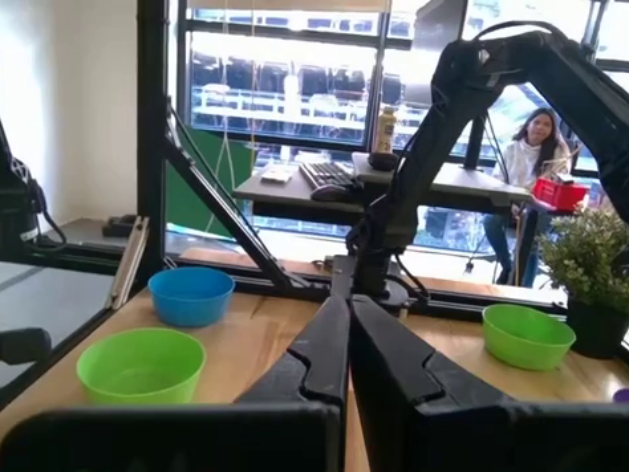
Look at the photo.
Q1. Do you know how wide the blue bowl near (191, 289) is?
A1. About 10.1 centimetres.

